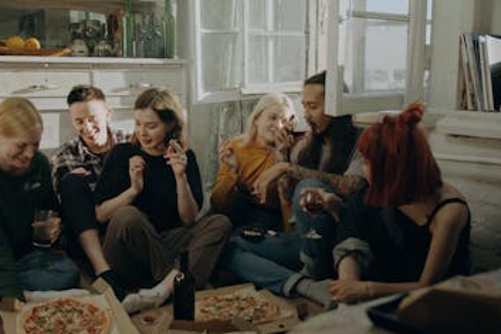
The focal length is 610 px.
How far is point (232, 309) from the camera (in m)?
2.293
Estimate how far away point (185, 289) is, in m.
2.191
